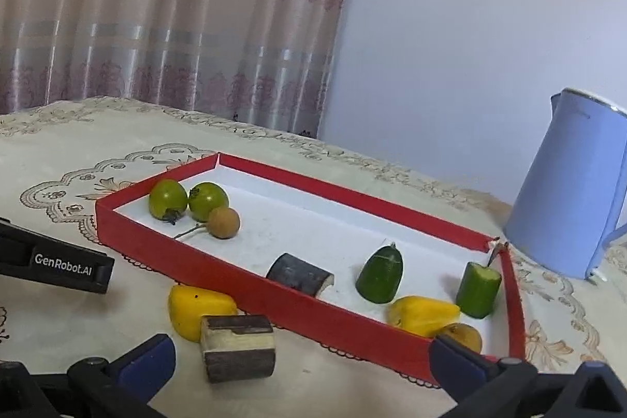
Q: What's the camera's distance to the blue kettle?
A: approx. 40.6 centimetres
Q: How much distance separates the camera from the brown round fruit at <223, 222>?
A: approx. 30.6 centimetres
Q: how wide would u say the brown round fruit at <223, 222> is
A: approx. 2.7 centimetres
